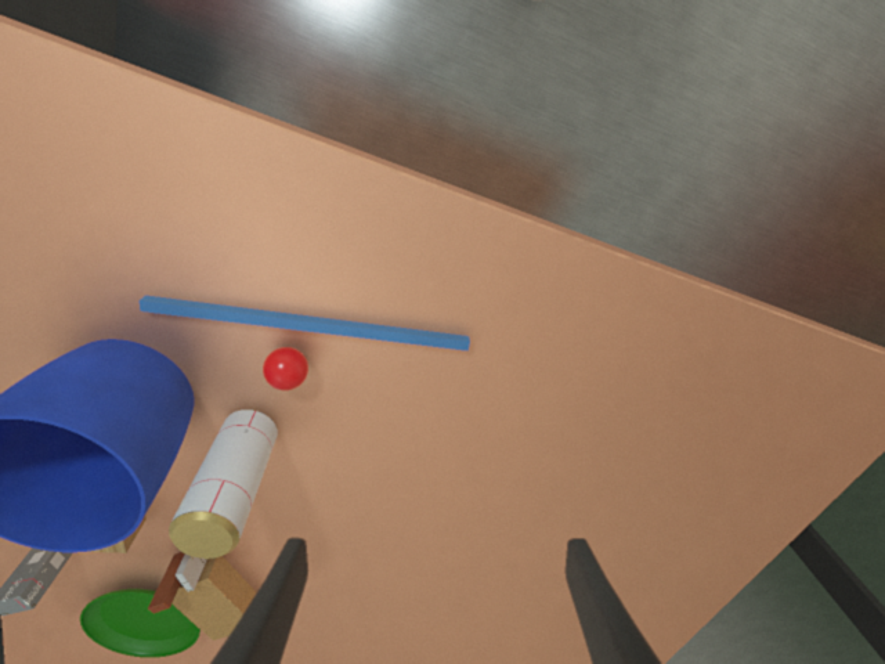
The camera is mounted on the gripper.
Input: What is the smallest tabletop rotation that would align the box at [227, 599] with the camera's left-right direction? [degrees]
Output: 70
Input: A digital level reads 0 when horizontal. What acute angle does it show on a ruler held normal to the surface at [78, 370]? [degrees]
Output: 4
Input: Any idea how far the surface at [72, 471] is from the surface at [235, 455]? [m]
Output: 0.16
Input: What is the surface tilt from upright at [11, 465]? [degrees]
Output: 3
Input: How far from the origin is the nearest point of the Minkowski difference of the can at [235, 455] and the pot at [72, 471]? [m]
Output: 0.02
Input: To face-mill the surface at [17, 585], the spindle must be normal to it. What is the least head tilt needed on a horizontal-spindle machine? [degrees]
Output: 0
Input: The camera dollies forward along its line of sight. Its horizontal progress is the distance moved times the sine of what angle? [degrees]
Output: 29
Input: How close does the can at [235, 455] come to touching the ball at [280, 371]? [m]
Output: 0.05
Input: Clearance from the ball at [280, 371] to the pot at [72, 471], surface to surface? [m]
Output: 0.08
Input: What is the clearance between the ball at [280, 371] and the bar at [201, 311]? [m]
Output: 0.02
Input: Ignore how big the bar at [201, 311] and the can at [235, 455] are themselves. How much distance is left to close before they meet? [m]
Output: 0.10
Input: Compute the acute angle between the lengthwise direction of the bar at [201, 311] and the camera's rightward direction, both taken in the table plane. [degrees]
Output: 10
